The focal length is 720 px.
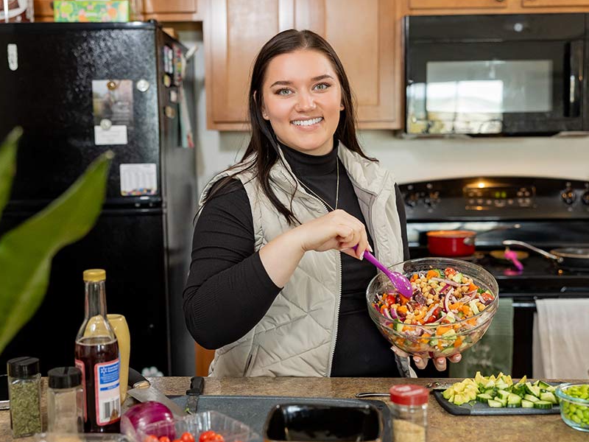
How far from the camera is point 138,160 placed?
2.54 meters

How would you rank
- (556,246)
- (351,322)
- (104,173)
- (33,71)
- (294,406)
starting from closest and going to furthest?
(104,173)
(294,406)
(351,322)
(33,71)
(556,246)

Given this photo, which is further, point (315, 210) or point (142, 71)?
point (142, 71)

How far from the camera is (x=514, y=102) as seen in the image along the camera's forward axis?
110 inches

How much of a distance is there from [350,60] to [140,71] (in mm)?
841

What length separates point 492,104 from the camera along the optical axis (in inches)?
111

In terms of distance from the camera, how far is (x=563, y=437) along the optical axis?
1.14m

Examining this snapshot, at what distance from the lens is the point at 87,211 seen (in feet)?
1.93

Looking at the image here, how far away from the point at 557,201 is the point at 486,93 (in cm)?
65

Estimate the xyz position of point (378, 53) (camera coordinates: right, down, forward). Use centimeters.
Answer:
(33, -66, 286)

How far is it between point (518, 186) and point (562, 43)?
2.14 ft

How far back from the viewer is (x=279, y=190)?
5.41 ft

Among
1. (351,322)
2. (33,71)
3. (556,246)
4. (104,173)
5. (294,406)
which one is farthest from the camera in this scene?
(556,246)

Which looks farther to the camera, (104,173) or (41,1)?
(41,1)

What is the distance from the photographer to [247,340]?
1.60 m

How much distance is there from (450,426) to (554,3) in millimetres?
2149

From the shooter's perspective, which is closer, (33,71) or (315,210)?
(315,210)

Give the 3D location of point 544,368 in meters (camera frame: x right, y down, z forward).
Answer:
(0.87, 0.51, 2.51)

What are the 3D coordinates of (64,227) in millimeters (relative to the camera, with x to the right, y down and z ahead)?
(-187, 5, 584)

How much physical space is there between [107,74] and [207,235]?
119cm

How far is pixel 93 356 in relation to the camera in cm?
111

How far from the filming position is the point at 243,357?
160cm

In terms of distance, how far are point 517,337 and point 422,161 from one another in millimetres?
974
